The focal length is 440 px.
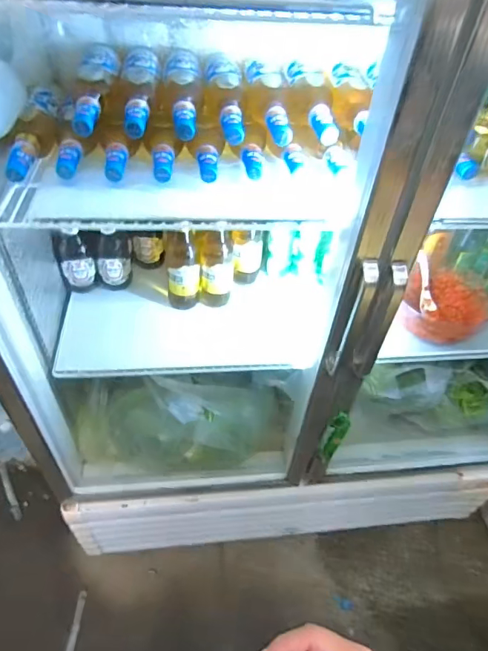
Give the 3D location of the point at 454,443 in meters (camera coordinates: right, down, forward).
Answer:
(0.606, 0.337, 1.269)

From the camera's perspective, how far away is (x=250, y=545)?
1.376 metres

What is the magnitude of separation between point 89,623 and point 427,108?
142.6 cm

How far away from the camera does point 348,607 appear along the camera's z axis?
4.126 ft

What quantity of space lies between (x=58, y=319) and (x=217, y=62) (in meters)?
0.597

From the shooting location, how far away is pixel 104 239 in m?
0.939

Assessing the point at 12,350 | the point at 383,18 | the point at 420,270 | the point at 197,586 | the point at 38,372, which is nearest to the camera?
the point at 383,18

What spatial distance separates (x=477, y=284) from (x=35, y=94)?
3.101 ft

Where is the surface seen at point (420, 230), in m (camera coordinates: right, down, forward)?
(0.229, -0.124, 0.574)

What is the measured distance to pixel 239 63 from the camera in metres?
0.801

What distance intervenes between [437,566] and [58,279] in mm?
1339

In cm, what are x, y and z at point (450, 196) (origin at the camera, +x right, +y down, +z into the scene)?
(41.2, -25.6, 88.1)

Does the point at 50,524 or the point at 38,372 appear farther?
the point at 50,524

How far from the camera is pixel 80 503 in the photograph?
106.9 centimetres

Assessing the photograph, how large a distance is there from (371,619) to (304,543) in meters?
0.262

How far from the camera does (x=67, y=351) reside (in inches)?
35.86

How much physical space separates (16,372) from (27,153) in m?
0.348

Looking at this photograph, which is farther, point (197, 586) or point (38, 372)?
point (197, 586)

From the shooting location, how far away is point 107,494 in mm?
1043

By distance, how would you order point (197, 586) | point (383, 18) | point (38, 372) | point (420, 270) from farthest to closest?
point (197, 586) → point (420, 270) → point (38, 372) → point (383, 18)

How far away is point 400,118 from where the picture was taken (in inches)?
18.38

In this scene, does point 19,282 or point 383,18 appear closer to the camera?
point 383,18

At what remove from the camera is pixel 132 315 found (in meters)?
0.984
